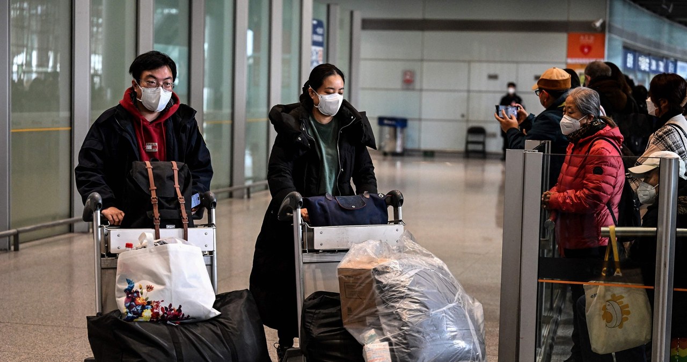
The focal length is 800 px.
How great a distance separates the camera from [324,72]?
3.65 m

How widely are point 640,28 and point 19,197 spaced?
21.4 meters

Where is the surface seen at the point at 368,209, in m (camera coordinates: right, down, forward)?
(0.11, 0.13, 3.48)

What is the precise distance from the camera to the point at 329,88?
3.60 meters

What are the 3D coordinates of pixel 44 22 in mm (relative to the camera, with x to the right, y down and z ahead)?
(-2819, -1492, 7520)

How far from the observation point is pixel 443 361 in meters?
2.93

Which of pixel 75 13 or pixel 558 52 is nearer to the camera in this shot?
pixel 75 13

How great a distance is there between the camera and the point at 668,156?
3080mm

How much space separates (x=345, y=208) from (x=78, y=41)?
5.33 m

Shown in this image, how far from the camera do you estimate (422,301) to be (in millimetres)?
3004

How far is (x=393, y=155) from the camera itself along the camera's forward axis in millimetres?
21938

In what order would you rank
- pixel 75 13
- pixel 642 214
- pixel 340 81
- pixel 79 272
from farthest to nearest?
1. pixel 75 13
2. pixel 79 272
3. pixel 340 81
4. pixel 642 214

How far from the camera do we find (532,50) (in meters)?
21.6

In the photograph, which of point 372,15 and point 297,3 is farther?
point 372,15

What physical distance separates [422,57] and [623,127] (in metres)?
15.9

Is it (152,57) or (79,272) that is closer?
(152,57)

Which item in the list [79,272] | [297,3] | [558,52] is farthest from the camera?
[558,52]

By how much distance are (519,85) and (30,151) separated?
53.9 ft

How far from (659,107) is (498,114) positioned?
1.10 m

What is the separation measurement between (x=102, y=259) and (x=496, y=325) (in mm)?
2740

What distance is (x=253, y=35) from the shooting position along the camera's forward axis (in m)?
11.8

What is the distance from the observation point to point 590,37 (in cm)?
2116

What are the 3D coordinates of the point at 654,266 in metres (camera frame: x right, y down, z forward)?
(1.21, 0.33, 3.11)
